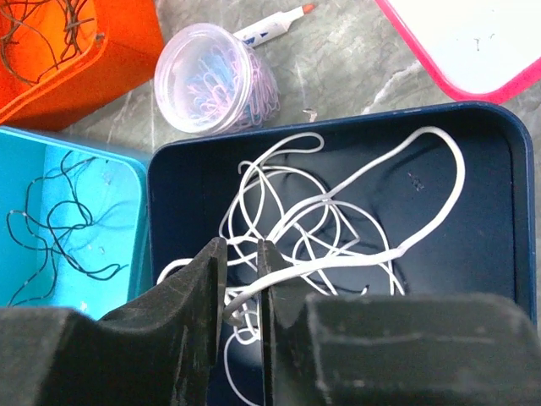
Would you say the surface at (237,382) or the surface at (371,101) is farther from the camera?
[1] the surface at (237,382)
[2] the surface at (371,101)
1
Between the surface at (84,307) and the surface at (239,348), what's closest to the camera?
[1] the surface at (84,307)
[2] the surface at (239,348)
2
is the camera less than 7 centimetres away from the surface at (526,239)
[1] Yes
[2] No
2
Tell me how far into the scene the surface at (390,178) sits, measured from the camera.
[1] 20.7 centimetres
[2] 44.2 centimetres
1
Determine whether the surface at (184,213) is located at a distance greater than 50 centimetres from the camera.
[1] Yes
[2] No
2
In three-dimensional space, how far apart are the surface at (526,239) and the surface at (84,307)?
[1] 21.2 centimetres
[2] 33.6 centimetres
2
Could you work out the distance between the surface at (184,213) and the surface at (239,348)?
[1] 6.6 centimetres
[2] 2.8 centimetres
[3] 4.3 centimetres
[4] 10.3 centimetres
4
